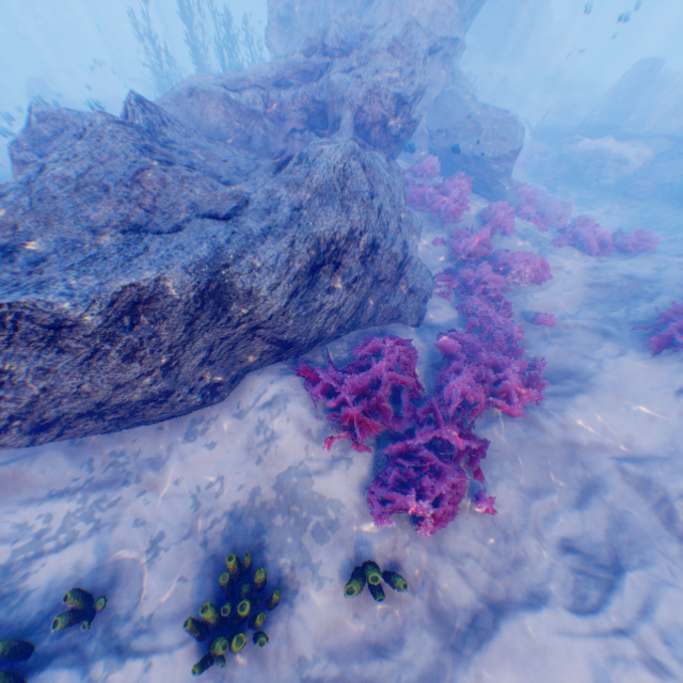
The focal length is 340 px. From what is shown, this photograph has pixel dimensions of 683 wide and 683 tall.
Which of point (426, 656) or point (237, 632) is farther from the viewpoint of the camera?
point (426, 656)

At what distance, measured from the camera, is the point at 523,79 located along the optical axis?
34000 millimetres

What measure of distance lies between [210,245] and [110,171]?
7.18 ft

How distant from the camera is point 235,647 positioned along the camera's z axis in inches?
135

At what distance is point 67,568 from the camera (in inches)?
170

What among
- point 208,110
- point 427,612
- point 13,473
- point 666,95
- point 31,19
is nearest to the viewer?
point 427,612

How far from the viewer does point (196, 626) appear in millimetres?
3629

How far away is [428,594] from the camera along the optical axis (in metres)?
4.39

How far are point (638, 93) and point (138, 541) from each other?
3203 centimetres

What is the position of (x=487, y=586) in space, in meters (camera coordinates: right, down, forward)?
(1.95, 3.29, 4.58)

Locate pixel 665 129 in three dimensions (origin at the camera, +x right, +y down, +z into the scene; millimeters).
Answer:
(16761, -10962, 17672)

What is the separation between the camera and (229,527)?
4574 mm

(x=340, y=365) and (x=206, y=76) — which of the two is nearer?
(x=340, y=365)

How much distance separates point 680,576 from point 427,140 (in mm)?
14632

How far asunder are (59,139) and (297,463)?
8.56 m

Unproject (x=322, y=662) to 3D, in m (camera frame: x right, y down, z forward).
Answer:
(-0.21, 3.59, 3.82)

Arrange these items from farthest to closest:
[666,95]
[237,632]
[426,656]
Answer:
1. [666,95]
2. [426,656]
3. [237,632]

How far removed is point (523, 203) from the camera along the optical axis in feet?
43.7

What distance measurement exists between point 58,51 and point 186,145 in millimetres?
75126

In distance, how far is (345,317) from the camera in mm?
6199

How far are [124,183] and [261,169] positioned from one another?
7.34 ft

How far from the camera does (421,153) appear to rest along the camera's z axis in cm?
1419
